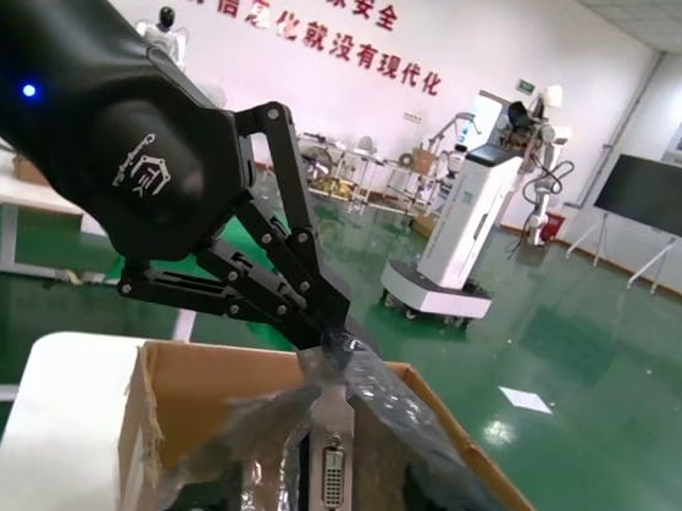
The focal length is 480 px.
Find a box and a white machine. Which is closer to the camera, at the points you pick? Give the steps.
Box: pixel (182, 383), depth ≈ 49.1 cm
White machine: pixel (524, 145), depth ≈ 290.4 cm
Compare the depths: 49.1 < 290.4
Answer: box
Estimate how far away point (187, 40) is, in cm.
502.6
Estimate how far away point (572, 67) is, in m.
5.930
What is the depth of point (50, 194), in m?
1.260
